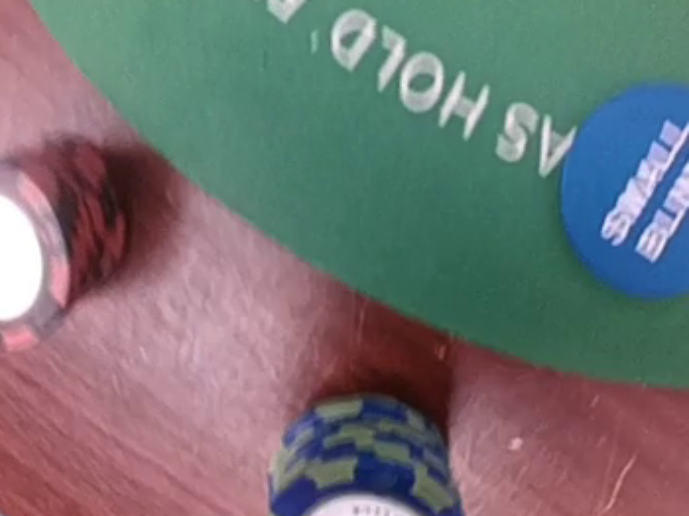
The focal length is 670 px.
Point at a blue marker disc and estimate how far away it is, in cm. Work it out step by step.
Position in the image: (662, 176)
Edge pixels: (660, 85), (660, 296)
Size in pixels = 296 - 85 = 211 px
Actual size ≈ 4.9 cm
Distance = focal length · actual size / size in pixels = 670 · 4.9 / 211 = 15.6 cm
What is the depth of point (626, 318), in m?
0.153
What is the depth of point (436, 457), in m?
0.133
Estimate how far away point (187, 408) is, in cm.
15.9
